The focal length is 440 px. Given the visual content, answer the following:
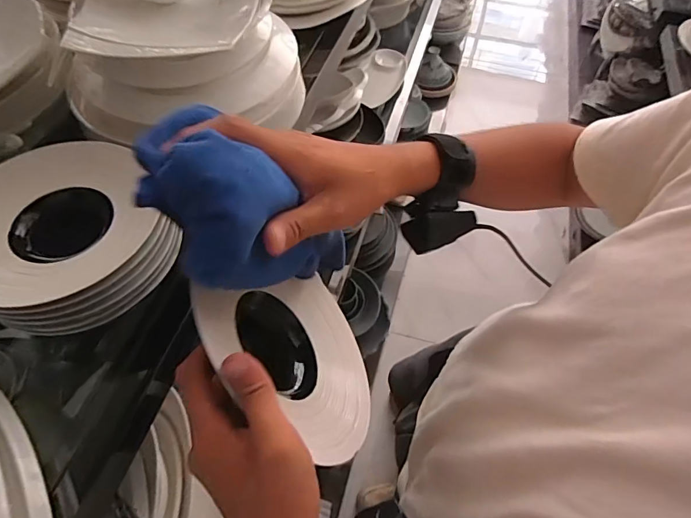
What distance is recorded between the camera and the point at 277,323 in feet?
1.268

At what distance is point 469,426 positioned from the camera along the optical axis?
0.339 metres

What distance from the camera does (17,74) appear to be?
1.934 feet

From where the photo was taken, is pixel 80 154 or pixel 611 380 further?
pixel 80 154

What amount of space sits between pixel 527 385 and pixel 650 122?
0.204m

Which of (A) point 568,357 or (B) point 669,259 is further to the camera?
(A) point 568,357

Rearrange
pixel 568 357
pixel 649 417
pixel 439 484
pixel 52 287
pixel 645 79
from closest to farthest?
pixel 649 417 → pixel 568 357 → pixel 439 484 → pixel 52 287 → pixel 645 79

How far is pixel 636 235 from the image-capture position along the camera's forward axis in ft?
0.802

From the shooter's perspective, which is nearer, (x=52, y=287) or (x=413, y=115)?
(x=52, y=287)

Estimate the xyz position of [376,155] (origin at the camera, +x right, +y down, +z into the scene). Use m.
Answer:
(0.023, -0.074, 0.310)

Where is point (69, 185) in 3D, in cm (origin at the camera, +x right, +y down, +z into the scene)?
(-29.2, -8.1, 49.8)

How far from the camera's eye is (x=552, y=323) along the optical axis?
0.289m

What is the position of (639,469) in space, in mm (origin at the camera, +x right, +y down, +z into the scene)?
(127, 90, 188)

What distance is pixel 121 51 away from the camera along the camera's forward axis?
0.472 m

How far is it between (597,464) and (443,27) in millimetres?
2246

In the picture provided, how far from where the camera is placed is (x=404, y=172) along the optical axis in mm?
319

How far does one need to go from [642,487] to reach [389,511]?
159 mm

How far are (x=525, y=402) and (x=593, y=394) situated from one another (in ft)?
0.190

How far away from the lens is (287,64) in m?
0.714

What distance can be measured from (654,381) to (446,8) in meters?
2.227

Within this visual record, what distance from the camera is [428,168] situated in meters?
0.329

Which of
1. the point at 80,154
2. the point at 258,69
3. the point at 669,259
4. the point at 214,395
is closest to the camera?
the point at 669,259

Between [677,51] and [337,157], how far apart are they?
1667 millimetres
